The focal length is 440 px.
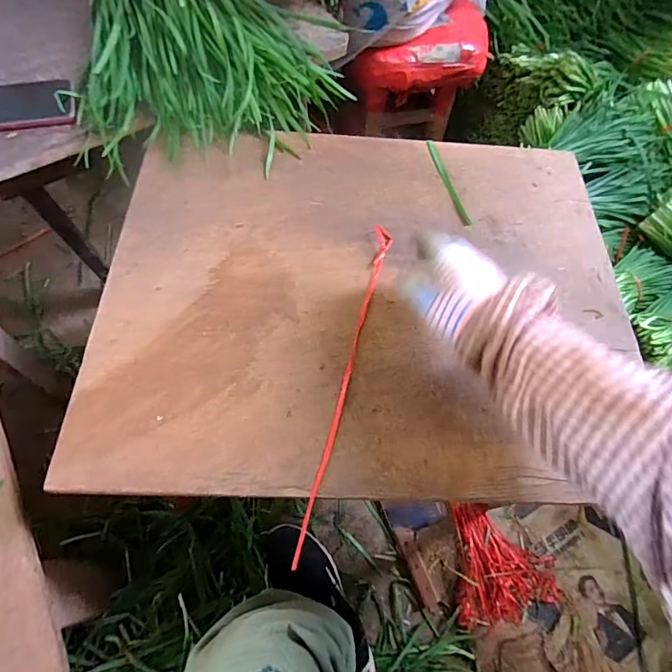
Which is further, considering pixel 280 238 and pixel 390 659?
pixel 390 659

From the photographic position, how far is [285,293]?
0.49m

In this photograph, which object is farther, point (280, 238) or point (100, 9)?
point (100, 9)

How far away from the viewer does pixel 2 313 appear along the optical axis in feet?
2.84

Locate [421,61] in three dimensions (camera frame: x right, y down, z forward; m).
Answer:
(0.170, -0.549, 0.877)

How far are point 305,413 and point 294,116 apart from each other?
17.36 inches

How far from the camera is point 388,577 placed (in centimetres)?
74.2

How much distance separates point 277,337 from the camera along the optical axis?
1.523 ft

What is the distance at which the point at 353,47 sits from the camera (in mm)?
803

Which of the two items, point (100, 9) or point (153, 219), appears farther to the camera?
point (100, 9)

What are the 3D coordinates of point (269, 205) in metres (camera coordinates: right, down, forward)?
(-0.083, -0.163, 0.547)

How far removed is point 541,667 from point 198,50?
3.498 feet

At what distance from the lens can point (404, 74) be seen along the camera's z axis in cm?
87.4

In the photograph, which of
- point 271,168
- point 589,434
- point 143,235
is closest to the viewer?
point 589,434

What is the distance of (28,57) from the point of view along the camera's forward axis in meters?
0.63

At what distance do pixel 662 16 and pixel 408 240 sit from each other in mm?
1117

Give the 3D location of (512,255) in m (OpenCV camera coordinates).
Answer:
(0.215, -0.099, 0.537)

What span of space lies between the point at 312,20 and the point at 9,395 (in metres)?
0.75

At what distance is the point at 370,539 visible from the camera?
30.16 inches

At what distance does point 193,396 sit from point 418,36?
0.86 m

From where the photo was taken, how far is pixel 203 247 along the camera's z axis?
0.51 metres

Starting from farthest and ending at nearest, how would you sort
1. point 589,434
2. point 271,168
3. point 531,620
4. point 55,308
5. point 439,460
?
1. point 55,308
2. point 531,620
3. point 271,168
4. point 439,460
5. point 589,434

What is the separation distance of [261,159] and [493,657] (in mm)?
835
